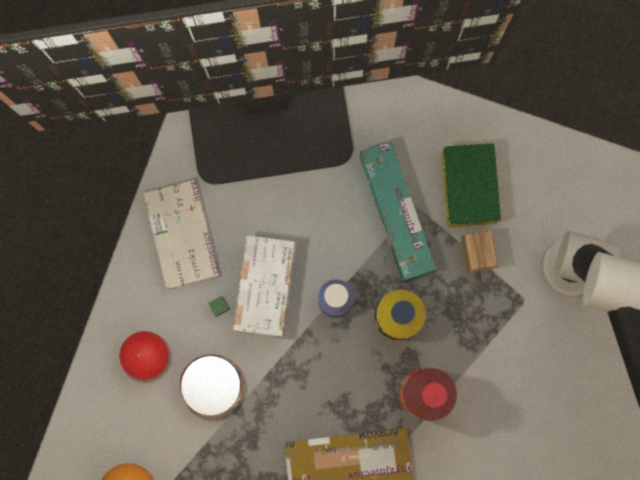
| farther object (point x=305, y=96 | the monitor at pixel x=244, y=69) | point x=305, y=96 |
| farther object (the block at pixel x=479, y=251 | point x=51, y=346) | point x=51, y=346 |
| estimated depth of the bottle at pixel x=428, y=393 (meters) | 1.37 |
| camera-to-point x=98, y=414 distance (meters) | 1.54 |
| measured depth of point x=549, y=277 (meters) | 1.53 |
